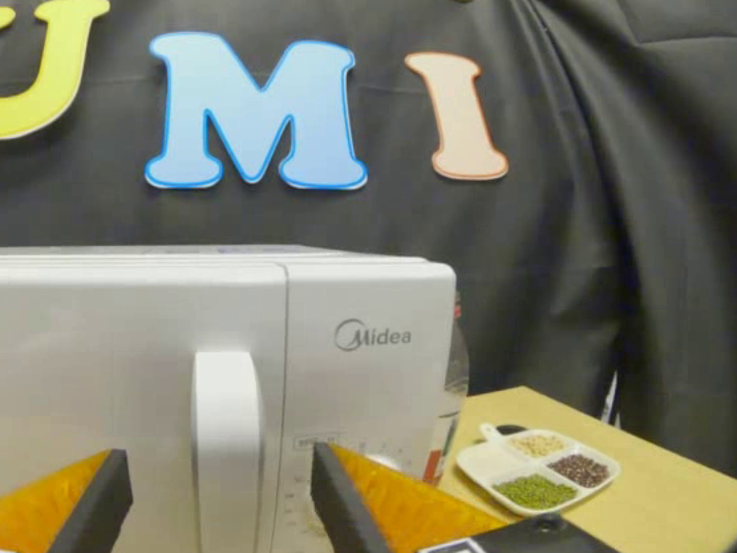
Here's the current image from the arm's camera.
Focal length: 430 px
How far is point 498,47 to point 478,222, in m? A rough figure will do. 0.52 meters.
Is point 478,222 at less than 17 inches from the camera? No.
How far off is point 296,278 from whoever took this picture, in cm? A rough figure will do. 16 centimeters.
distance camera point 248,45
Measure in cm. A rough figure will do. 62 centimeters.
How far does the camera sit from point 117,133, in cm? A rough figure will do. 53 centimeters.
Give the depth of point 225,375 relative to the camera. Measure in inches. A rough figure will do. 6 inches.
